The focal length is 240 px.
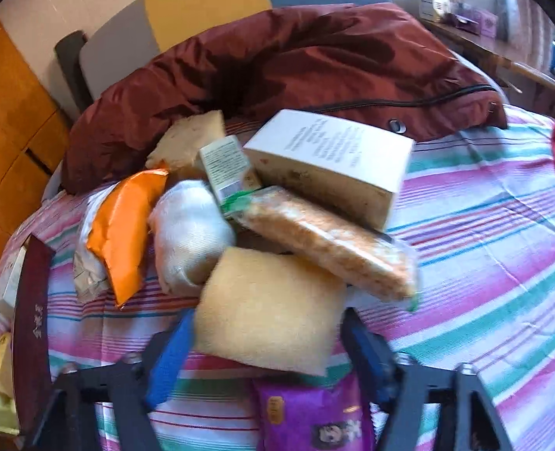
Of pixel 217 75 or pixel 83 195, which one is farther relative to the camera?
pixel 83 195

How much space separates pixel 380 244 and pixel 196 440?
0.16m

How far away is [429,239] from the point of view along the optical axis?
13.9cm

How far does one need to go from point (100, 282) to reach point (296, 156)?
6.35 inches

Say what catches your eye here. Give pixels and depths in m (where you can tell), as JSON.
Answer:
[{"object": "rolled white cloth", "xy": [190, 229], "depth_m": 0.131}, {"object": "white box", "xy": [330, 159], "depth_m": 0.125}, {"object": "yellow sponge", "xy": [268, 311], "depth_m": 0.100}, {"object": "striped cloth", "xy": [482, 245]}, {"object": "orange snack bag", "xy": [128, 229], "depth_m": 0.146}, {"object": "dark red box", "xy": [31, 323]}]

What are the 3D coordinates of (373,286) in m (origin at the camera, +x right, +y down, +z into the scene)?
(0.042, 0.026, 0.095)

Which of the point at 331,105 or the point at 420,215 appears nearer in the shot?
the point at 420,215

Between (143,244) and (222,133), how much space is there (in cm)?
12.0

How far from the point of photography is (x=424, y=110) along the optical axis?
0.580 feet

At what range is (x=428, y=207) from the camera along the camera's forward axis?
0.15 meters

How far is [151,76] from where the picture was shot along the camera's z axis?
191 millimetres

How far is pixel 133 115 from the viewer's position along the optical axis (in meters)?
0.20

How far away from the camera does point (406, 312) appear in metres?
0.12

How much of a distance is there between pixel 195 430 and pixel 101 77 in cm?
106.7

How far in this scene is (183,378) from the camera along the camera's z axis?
0.12m

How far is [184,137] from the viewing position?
19.5 cm

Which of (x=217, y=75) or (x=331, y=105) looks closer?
(x=331, y=105)

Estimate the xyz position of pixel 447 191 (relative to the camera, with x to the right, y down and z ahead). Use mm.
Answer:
(136, -30, 154)
